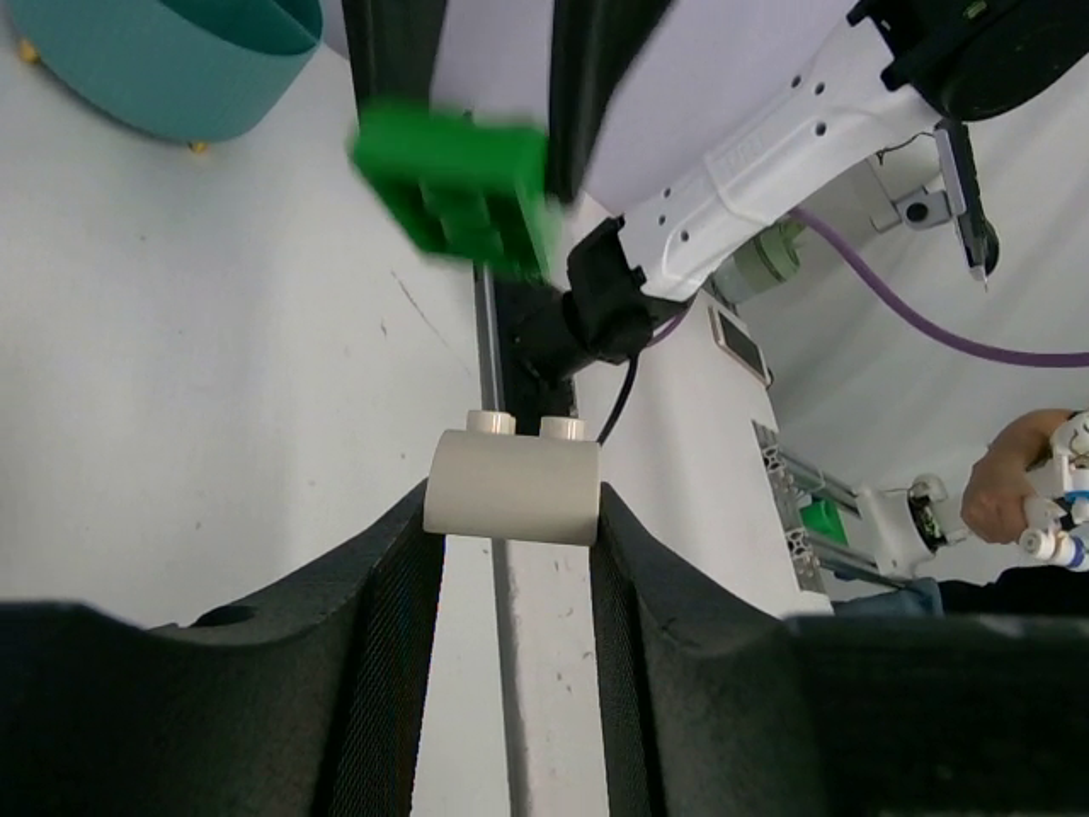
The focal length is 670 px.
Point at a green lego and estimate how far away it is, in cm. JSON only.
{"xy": [460, 182], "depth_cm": 11.6}
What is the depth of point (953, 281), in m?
1.26
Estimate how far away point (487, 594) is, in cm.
43.8
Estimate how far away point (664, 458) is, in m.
0.71
